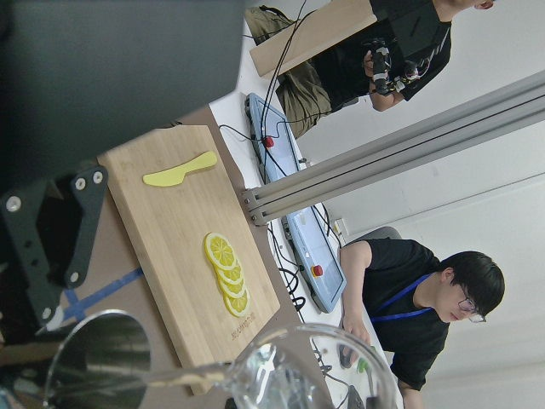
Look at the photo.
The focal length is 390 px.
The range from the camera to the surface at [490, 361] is 231.2 centimeters.
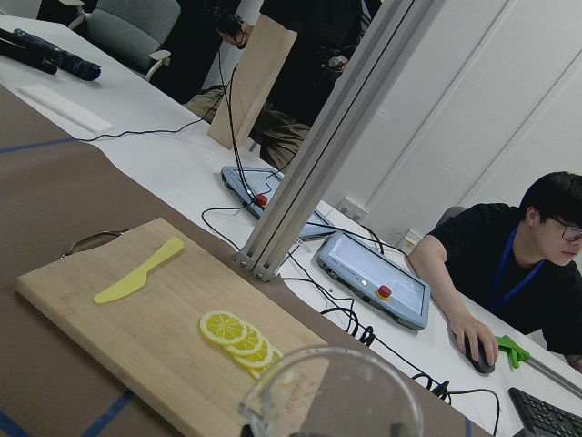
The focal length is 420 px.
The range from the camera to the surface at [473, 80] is 218.8 centimeters.
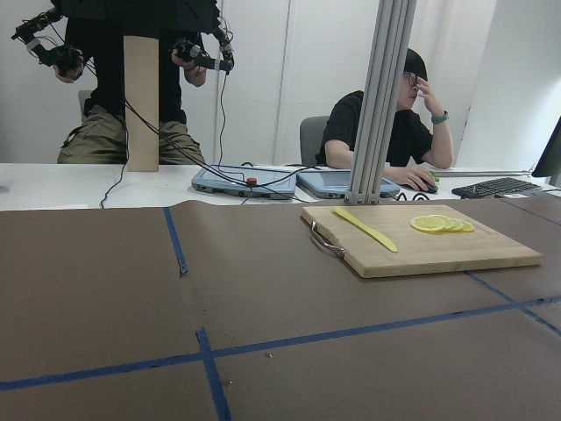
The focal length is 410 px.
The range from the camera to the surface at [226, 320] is 43.5 centimeters.
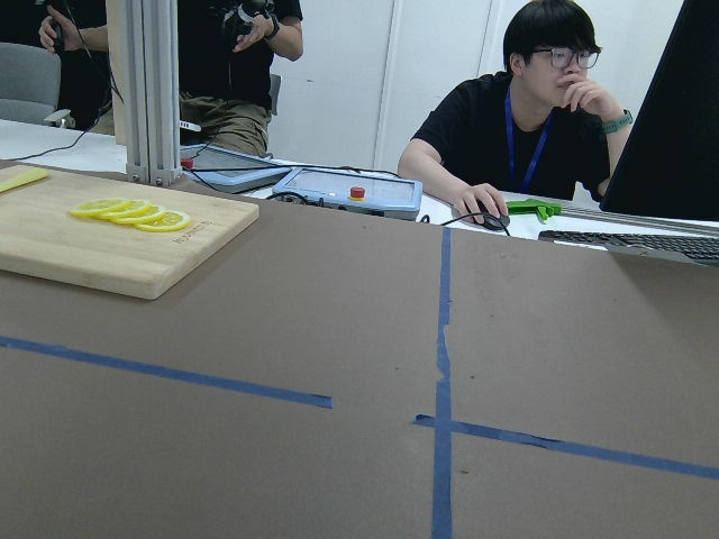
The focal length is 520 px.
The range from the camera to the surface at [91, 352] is 35.5 centimeters.
